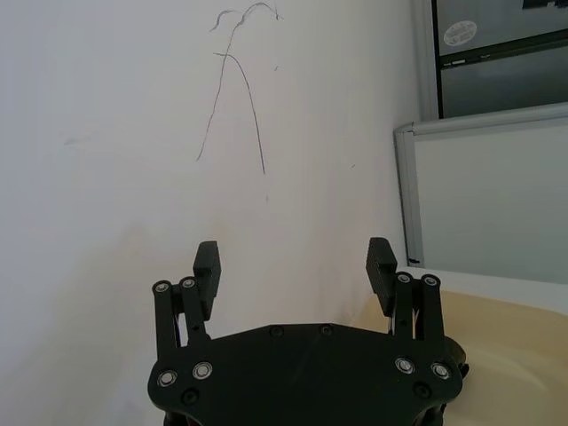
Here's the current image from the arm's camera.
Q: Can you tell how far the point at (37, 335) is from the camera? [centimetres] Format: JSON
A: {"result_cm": 16.5}
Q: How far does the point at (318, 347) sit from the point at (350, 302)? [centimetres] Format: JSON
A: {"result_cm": 35.7}
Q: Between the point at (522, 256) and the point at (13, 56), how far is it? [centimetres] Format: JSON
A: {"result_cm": 64.6}
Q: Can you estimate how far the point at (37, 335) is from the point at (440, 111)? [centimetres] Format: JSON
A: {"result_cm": 82.6}
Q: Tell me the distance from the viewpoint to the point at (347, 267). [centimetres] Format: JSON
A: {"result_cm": 45.1}
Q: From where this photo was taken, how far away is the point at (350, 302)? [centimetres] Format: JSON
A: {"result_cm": 46.3}
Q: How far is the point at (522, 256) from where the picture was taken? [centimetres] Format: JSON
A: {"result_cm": 54.5}
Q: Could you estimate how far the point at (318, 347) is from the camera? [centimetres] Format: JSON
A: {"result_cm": 12.2}
